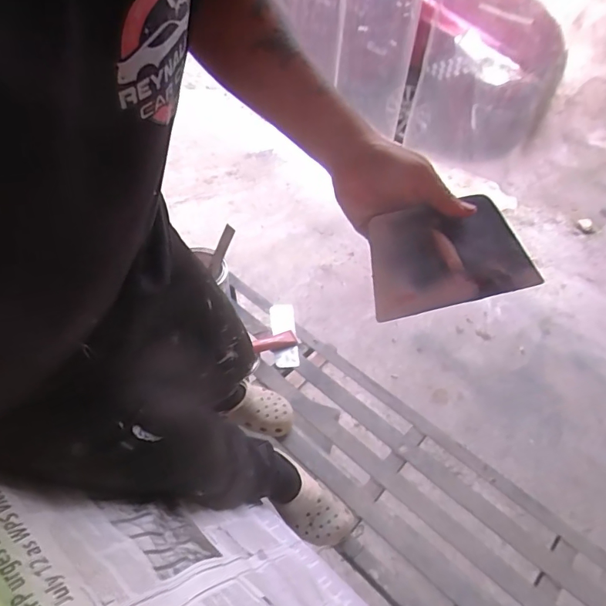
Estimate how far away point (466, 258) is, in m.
0.392
